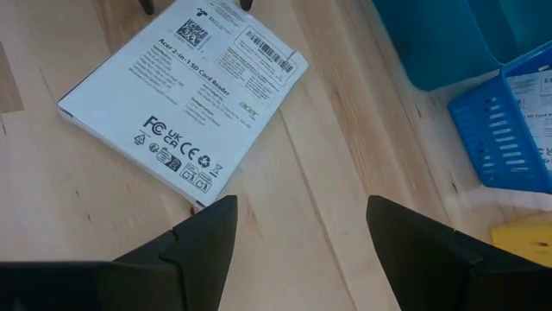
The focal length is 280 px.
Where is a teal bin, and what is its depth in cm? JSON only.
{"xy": [459, 38], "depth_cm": 21.9}
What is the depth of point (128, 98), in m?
0.134
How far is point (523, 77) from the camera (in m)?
0.288
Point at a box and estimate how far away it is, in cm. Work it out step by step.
Location: (178, 99)
Edges: (127, 44), (258, 135)
Size in pixels = √((258 − 127)² + (135 − 44)²) = 160 px
True size ≈ 8.0 cm
Depth = focal length × true size ÷ size in pixels = 280 × 8.0 ÷ 160 = 14.0 cm
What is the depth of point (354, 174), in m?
0.205
